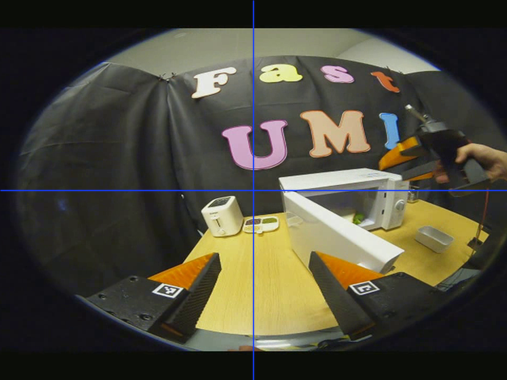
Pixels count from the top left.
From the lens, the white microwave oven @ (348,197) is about 59.2 cm away.
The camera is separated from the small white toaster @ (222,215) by 68.4 cm.
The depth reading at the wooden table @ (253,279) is 41.7 cm.
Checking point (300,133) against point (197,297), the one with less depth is point (197,297).
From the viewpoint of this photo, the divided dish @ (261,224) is 77.3 cm away.
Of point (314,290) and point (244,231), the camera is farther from point (244,231).
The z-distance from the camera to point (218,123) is 77.7 cm.
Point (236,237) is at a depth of 71.0 cm.
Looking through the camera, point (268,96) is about 72.2 cm away.
